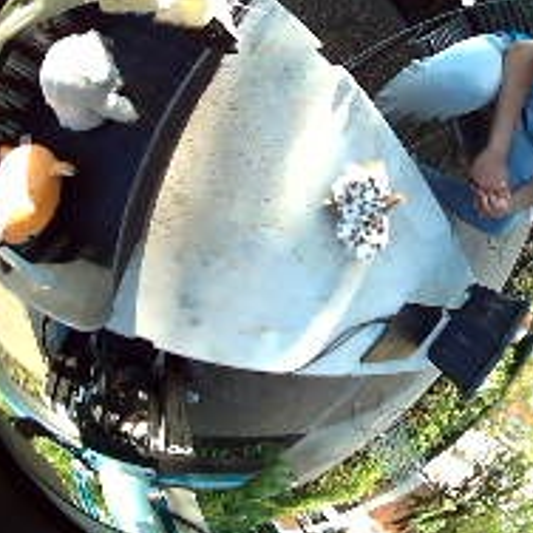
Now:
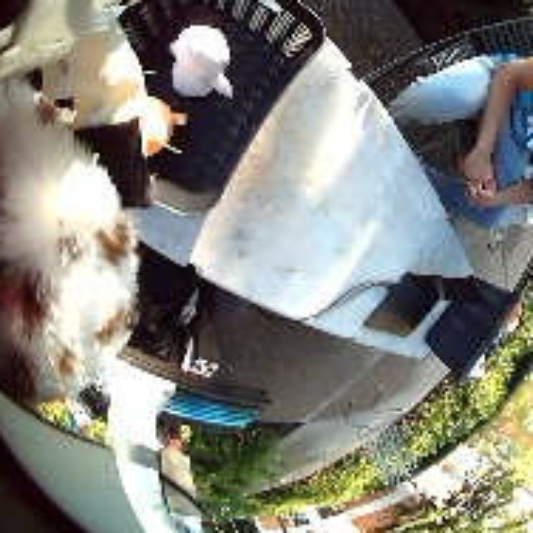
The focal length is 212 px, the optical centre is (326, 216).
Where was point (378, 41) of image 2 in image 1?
[357, 22]
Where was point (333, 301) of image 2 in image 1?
[321, 351]
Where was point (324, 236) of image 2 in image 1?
[301, 287]
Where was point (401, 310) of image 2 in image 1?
[400, 337]
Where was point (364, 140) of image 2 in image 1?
[346, 151]
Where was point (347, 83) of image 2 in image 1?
[317, 70]
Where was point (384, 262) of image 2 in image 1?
[379, 299]
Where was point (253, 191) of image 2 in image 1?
[190, 247]
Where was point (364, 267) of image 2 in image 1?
[356, 310]
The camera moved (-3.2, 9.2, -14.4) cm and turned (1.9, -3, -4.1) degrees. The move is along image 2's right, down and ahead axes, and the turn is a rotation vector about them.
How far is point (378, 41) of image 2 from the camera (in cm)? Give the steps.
Match in image 1: (357, 22)
Lens distortion: too large to triangulate
Depth by eye ≈ 90.7 cm
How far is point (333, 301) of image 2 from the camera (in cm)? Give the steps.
Match in image 1: (321, 351)
Lens distortion: too large to triangulate
Depth by eye ≈ 61.4 cm
